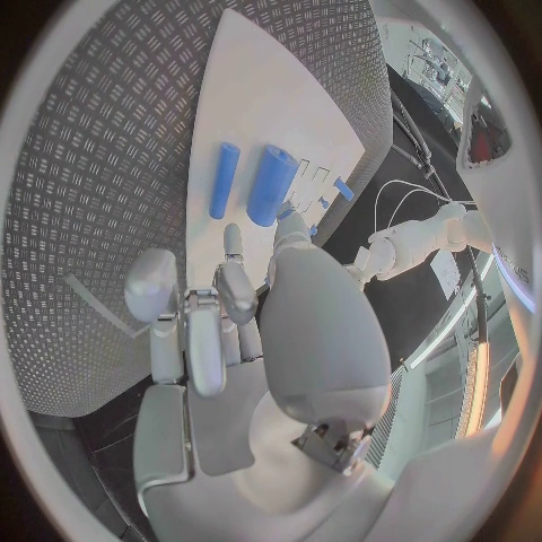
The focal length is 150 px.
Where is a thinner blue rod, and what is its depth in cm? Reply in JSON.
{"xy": [224, 180], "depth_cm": 10.2}
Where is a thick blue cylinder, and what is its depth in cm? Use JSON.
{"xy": [271, 186], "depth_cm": 12.9}
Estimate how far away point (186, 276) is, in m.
0.173
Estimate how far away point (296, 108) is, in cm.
10.9
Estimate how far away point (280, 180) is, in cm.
12.5
